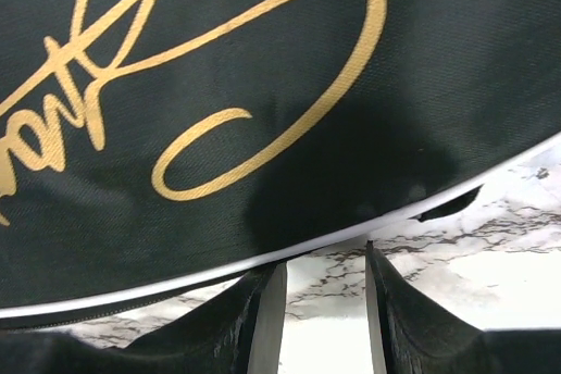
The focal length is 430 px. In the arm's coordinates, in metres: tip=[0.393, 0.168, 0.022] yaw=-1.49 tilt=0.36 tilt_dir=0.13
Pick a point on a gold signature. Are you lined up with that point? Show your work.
Gold signature: at (82, 111)
Going straight down, the gripper lands at: (325, 247)
Error right in the picture ≈ -0.067 m
Error up in the picture ≈ 0.054 m
Picture right, in the arm's axes = (cos(yaw), sin(yaw)) = (cos(-1.49), sin(-1.49)) = (0.081, -0.997)
Picture up, in the arm's axes = (-sin(yaw), cos(yaw)) = (0.997, 0.081)
Move = error right · picture right + error up · picture up = -0.067 · (0.081, -0.997) + 0.054 · (0.997, 0.081) = (0.048, 0.071) m
Target = tip + move = (0.393, 0.168) + (0.048, 0.071) = (0.441, 0.239) m
Distance to move = √(0.048² + 0.071²) = 0.086 m
Lined up (within 0.02 m)? 0.086 ≥ 0.02, so no
